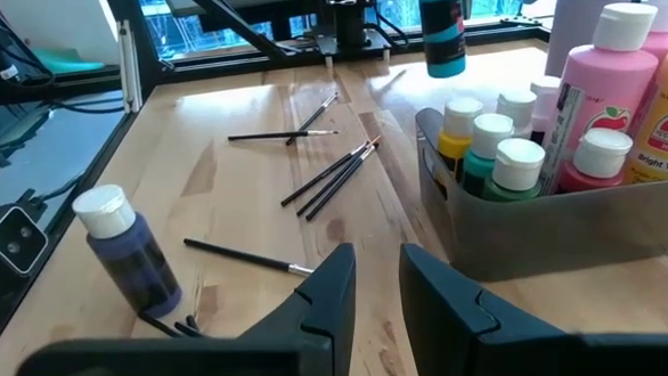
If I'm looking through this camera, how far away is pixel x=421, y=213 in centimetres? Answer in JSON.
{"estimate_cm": 33}
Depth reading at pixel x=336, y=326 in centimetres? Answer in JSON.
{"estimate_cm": 6}
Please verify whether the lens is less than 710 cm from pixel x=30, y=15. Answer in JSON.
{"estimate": true}
